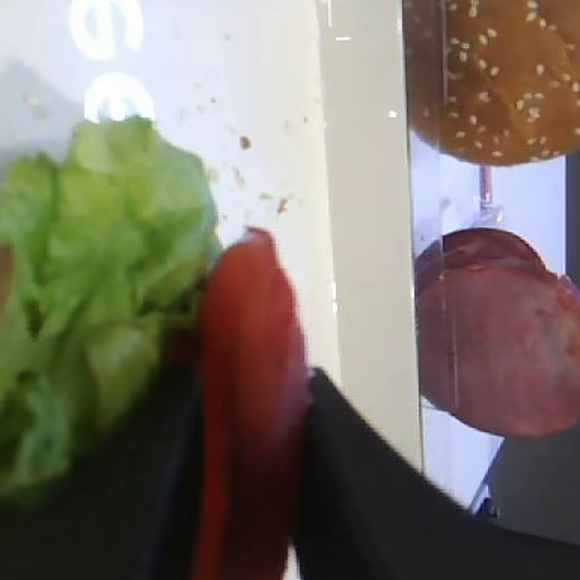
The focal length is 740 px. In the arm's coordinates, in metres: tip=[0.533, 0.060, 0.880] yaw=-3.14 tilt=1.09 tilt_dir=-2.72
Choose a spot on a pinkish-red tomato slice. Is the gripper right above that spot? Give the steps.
Pinkish-red tomato slice: at (247, 421)
Going straight down, the gripper lands at: (68, 396)
Offset right in the image ≈ -0.020 m (measured in the arm's xy plane; from this camera angle, the point appears right of the landing spot)
Offset up in the image ≈ 0.005 m (measured in the arm's xy plane; from this camera angle, the point appears below the landing spot)
Image right, in the arm's axes = (cos(yaw), sin(yaw)) = (cos(-3.14), sin(-3.14)) = (-1.000, -0.002)
Image up, in the arm's axes = (-sin(yaw), cos(yaw)) = (0.002, -1.000)
Move = offset right × image right + offset up × image up = -0.020 × (-1.000, -0.002) + 0.005 × (0.002, -1.000) = (0.020, -0.005) m
Target = tip + move = (0.533, 0.060) + (0.020, -0.005) = (0.553, 0.055) m
Distance to move = √(0.020² + (-0.005)²) = 0.021 m
Lined up (within 0.02 m)? 0.021 ≥ 0.02, so no
